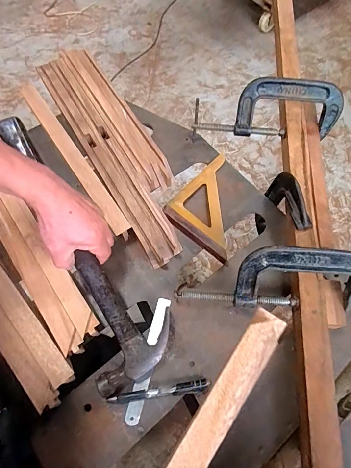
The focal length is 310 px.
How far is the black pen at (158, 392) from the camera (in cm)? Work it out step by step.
Edges: (107, 402), (210, 382)
Physical span parallel to the image plane: about 14.5 cm
Apparent span = sqrt((210 - 107)^2 + (402 - 382)^2) = 105 px
Depth = focal length * physical span / apparent span = 310 * 14.5 / 105 = 42.8 cm
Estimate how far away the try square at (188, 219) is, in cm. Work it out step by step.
Edges: (219, 154), (223, 264)
Physical span parallel to the image plane: about 19.7 cm
Apparent span = sqrt((223 - 219)^2 + (264 - 154)^2) = 110 px
Depth = focal length * physical span / apparent span = 310 * 19.7 / 110 = 55.5 cm
